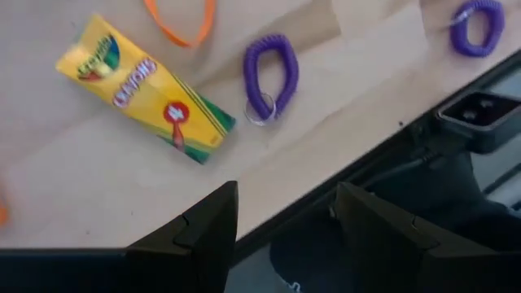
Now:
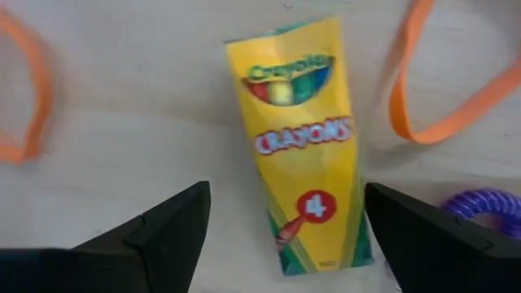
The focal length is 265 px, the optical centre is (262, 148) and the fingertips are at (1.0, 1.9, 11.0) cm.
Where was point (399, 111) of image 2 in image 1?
[171, 36]
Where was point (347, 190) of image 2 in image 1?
[182, 92]
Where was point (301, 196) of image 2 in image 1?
[164, 113]
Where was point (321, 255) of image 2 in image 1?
[206, 137]
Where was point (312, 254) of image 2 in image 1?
[201, 140]
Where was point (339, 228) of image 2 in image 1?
[200, 114]
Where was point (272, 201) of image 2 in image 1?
[152, 127]
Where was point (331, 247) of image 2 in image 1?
[207, 128]
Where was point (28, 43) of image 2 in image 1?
out of view
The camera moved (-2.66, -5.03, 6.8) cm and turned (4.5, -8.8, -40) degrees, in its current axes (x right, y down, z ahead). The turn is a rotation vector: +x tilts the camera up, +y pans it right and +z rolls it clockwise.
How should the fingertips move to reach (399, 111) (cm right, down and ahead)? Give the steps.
In image 1: (171, 36)
Lens distortion: small
Corrected for the turn = (171, 36) rotated by (-4.5, 8.8, 40) degrees = (294, 43)
Shift in x = 294 - 399 = -105 px
Pixels from centre = 294 - 262 = 32 px
Depth = (focal length * move right - pixels from centre * move ahead) / shift = (265 * (-2.66) - 32 * 6.8) / (-105) = (-704.9 - 217.6) / (-105) = -922.5 / (-105) = 8.8 cm
Right of the camera = (x - centre x) * depth / focal length = (399 - 262) * 8.8 / 265 = 4.5 cm
Down from the camera = (y - centre y) * depth / focal length = (111 - 148) * 8.8 / 265 = -1.2 cm
From the fingertips = (right, down, depth) - fingertips = (4.5, -1.2, 8.8) - (1.0, 1.9, 11.0) = (3.5, -3.1, -2.2) cm
Between the fingers? no
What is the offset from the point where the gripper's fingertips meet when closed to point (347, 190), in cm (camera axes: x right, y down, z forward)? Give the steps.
In image 1: (182, 92)
Lens distortion: small
Corrected for the turn = (182, 92) rotated by (-4.5, 8.8, 40) degrees = (268, 90)
Shift in y = 90 - 190 = -100 px
Pixels from centre = 90 - 148 = -58 px
Depth = (focal length * move down - pixels from centre * move ahead) / shift = (265 * (-5.03) - (-58) * 6.8) / (-100) = (-1332.95 - (-394.4)) / (-100) = -938.55 / (-100) = 9.4 cm
Right of the camera = (x - centre x) * depth / focal length = (347 - 262) * 9.4 / 265 = 3.0 cm
Down from the camera = (y - centre y) * depth / focal length = (190 - 148) * 9.4 / 265 = 1.5 cm
From the fingertips = (right, down, depth) - fingertips = (3.0, 1.5, 9.4) - (1.0, 1.9, 11.0) = (2.0, -0.4, -1.6) cm
Between the fingers? maybe
